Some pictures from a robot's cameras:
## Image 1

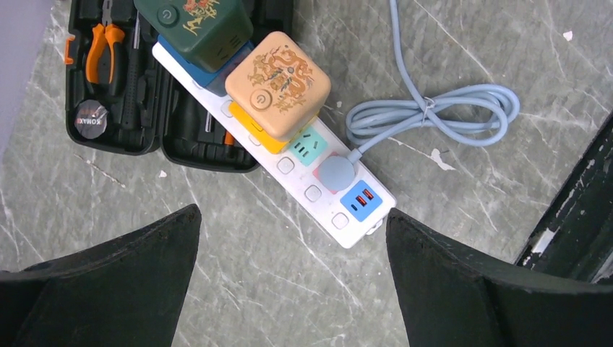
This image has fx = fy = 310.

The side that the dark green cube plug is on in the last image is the left.
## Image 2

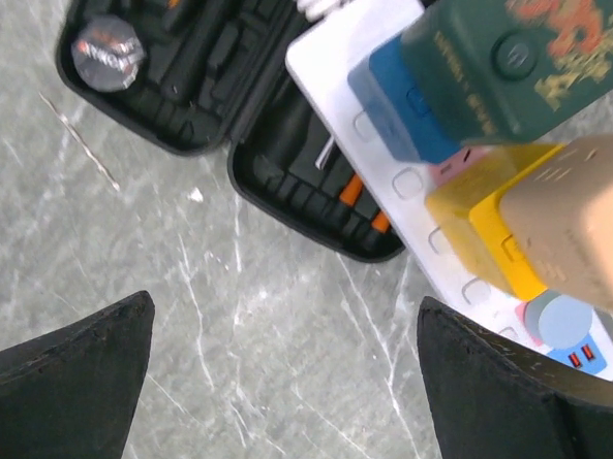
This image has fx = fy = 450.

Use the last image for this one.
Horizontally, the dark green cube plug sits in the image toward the right.
